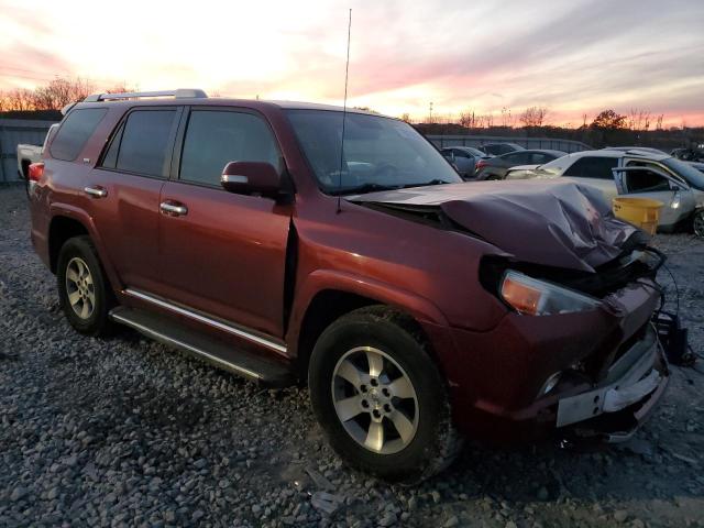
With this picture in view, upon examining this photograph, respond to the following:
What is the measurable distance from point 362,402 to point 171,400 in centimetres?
148

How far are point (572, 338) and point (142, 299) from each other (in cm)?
298

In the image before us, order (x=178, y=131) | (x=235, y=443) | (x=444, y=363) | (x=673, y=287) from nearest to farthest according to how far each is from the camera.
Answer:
(x=444, y=363)
(x=235, y=443)
(x=178, y=131)
(x=673, y=287)

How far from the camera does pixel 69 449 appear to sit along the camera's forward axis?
3086 mm

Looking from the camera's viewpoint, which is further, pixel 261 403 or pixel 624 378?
pixel 261 403

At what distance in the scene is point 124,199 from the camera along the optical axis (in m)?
4.07

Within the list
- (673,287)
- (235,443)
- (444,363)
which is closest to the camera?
(444,363)

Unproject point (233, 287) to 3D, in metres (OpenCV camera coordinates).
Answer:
(-0.70, 0.14, 3.36)

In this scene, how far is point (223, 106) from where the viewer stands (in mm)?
3719

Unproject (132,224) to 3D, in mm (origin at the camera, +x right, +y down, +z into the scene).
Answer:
(-1541, -274, 4016)

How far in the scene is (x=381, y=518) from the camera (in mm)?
2574

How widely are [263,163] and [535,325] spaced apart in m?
1.60

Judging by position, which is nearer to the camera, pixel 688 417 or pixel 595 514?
pixel 595 514

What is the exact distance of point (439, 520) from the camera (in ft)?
8.43

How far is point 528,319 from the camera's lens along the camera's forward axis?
2.34m

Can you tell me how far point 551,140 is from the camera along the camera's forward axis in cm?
4075

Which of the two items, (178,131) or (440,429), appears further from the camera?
(178,131)

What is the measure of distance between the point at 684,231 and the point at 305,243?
9807 millimetres

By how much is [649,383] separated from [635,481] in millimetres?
500

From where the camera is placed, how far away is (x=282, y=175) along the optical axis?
3.18 meters

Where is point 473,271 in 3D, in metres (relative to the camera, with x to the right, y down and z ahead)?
(0.51, 0.03, 2.40)

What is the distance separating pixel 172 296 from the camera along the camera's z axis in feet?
12.7

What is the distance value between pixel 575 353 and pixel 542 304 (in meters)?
0.27
